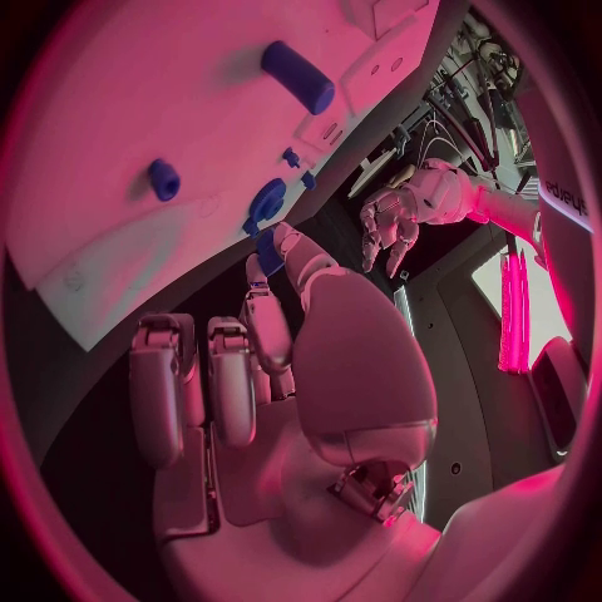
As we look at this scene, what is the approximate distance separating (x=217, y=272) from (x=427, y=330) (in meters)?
2.10

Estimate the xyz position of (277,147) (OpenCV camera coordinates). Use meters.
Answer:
(-0.019, -0.125, 0.144)

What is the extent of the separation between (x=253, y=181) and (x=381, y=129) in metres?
0.45

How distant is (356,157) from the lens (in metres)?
0.43

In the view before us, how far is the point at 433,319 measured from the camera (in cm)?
158.5

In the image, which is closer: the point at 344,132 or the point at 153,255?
the point at 153,255

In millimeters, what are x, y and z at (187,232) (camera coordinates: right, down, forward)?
(-101, -51, 133)

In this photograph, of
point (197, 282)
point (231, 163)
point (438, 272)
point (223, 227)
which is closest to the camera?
point (231, 163)

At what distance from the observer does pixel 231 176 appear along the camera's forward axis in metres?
0.12

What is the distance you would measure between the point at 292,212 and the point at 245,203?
0.818 ft

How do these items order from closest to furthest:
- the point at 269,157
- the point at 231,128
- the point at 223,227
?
the point at 231,128 < the point at 269,157 < the point at 223,227

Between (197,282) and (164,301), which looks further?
(197,282)

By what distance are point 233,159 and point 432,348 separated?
2.00m

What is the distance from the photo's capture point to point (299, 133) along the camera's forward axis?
0.14 metres

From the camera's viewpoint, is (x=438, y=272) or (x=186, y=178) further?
(x=438, y=272)

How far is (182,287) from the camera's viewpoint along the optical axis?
218 mm

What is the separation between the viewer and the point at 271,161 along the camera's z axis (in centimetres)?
15.7

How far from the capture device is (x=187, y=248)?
5.98 inches

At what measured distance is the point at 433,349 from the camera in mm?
1370

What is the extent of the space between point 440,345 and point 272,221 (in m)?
1.88

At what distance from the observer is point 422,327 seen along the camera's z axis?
1.65m

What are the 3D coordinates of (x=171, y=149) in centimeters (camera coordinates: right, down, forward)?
(-6.0, -5.8, 5.5)

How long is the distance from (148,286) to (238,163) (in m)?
0.13
